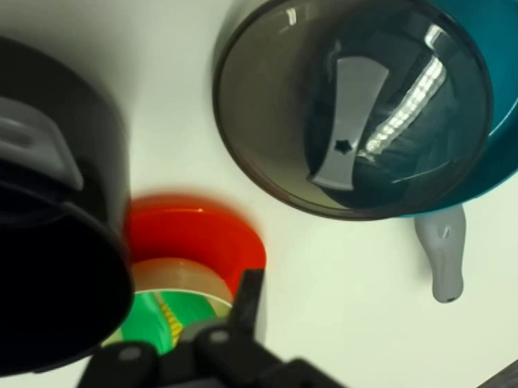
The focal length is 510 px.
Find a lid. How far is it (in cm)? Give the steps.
Position in the image: (353, 90)
Opposite edges: (214, 99), (491, 99)
Size in pixels = 491 - 214 = 277 px
Actual size ≈ 11.0 cm
Depth = focal length · actual size / size in pixels = 510 · 11.0 / 277 = 20.3 cm
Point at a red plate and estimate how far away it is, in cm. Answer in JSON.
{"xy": [183, 226], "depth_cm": 25.8}
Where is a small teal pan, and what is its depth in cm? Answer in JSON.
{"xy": [517, 35], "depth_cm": 20.9}
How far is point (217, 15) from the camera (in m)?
0.19
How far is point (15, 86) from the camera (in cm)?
15.9
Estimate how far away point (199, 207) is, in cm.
25.8
